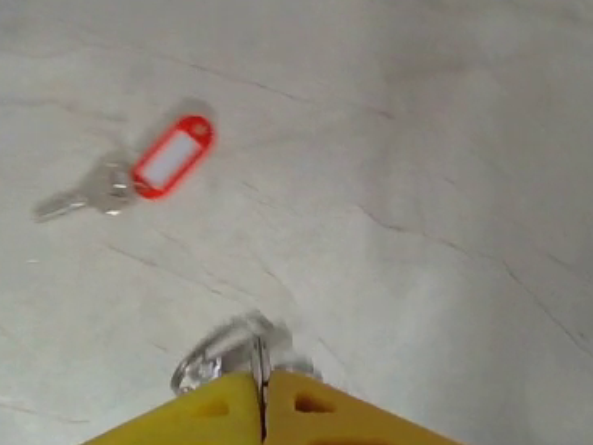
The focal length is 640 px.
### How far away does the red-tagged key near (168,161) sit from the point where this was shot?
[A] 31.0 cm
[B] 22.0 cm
A

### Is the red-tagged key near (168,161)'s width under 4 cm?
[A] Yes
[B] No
A

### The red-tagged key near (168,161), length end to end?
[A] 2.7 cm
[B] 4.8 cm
B

